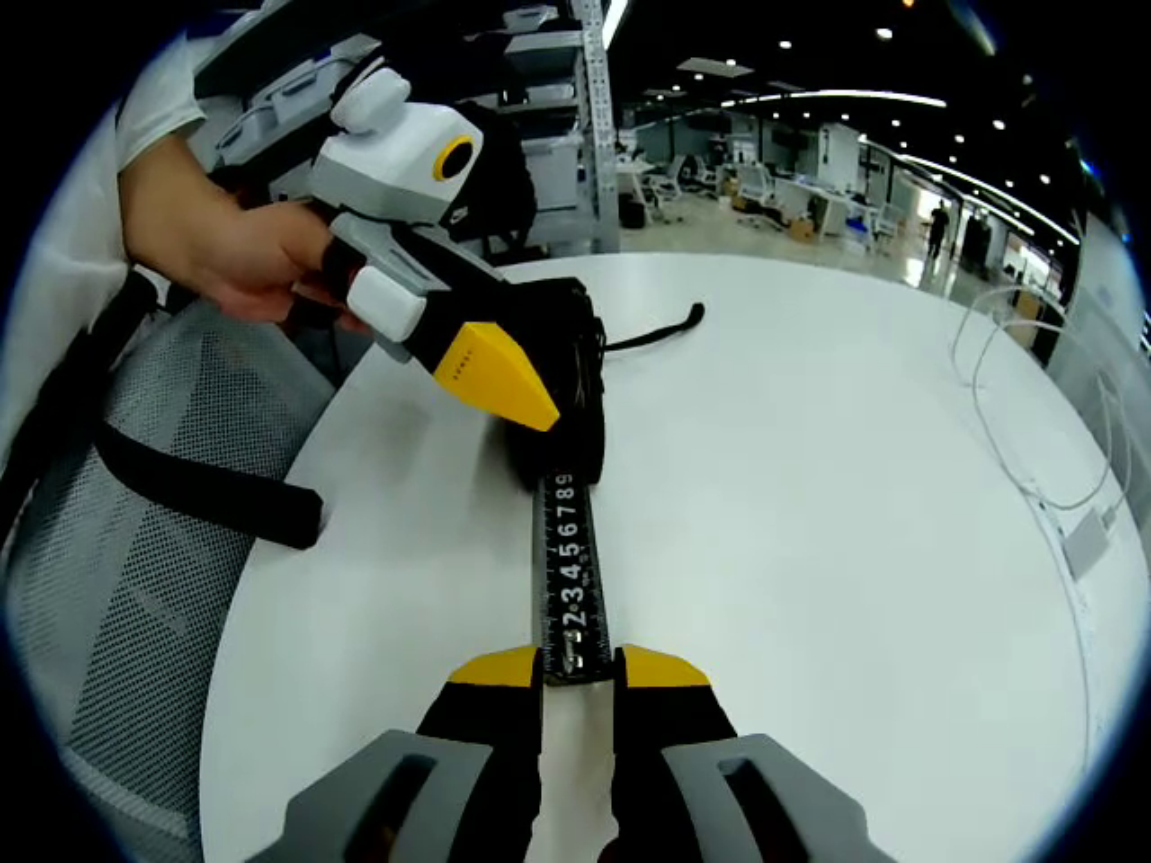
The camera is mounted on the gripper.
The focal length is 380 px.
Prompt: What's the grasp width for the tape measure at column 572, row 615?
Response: The tape measure at column 572, row 615: about 22 millimeters.

